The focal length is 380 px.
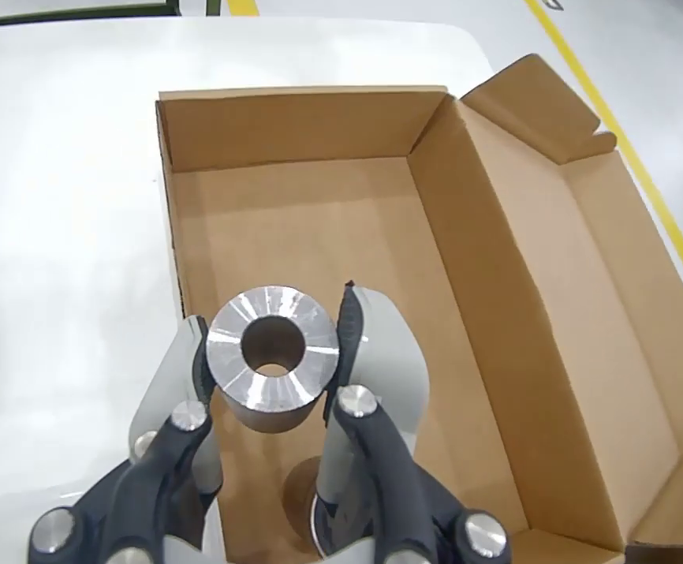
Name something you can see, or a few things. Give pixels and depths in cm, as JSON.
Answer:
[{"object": "thick steel bushing", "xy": [231, 349], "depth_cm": 10.6}]

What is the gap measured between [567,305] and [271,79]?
0.992 feet

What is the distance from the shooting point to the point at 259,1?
4.172 feet

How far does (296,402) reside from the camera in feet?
0.34

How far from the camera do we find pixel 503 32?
160.0cm

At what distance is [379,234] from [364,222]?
0.60 inches

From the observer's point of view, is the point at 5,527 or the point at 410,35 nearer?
the point at 5,527

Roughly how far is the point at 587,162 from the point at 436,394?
31.6cm

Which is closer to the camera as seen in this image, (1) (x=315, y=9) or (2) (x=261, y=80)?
(2) (x=261, y=80)

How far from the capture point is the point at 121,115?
291 millimetres

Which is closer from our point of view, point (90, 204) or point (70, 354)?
point (70, 354)

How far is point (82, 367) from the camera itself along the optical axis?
0.699 ft

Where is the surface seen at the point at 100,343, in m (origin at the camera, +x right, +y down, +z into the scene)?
(-0.157, 0.039, 0.222)

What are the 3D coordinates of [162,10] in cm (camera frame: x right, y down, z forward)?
(-46.4, -71.1, 96.0)

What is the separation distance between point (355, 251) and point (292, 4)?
4.507ft

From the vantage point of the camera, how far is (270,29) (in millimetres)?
369

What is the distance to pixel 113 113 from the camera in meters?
0.29

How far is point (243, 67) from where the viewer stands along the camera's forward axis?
0.34 metres
